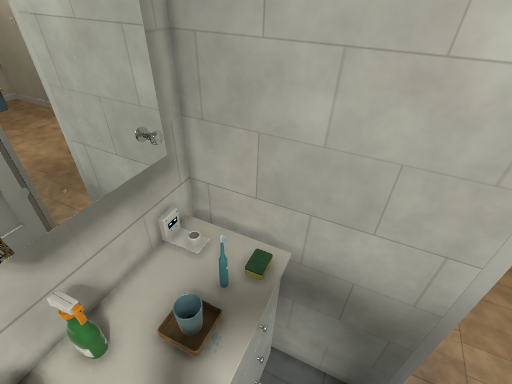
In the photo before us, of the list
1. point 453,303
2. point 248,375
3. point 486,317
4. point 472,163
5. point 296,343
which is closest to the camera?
point 472,163

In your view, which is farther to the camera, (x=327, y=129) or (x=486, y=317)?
(x=486, y=317)

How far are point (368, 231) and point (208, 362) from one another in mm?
579

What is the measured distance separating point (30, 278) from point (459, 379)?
6.321 ft

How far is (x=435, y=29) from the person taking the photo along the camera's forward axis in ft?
1.733

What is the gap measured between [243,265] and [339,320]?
0.529 m

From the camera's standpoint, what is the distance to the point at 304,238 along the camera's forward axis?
3.193 ft

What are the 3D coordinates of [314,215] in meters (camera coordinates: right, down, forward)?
(0.192, 0.077, 0.898)

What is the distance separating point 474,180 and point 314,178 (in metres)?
0.383

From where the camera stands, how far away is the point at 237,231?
1111 millimetres

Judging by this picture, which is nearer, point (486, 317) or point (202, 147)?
point (202, 147)

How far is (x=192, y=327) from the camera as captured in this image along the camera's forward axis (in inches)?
27.69

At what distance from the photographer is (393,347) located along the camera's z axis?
108.6cm

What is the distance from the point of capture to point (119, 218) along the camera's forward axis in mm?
788

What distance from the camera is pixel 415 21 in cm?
53.4

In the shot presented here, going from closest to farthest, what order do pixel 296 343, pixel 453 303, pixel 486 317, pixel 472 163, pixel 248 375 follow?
pixel 472 163
pixel 453 303
pixel 248 375
pixel 296 343
pixel 486 317

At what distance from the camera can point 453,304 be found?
0.854 meters

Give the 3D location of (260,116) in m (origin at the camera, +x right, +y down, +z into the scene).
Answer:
(0.013, -0.218, 0.788)

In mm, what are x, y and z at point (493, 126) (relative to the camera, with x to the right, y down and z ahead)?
(496, -137, 571)

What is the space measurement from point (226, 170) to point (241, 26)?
0.442 metres

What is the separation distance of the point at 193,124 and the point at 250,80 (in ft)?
0.876

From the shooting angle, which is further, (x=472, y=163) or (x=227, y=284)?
(x=227, y=284)

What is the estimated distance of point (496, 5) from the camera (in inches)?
18.80
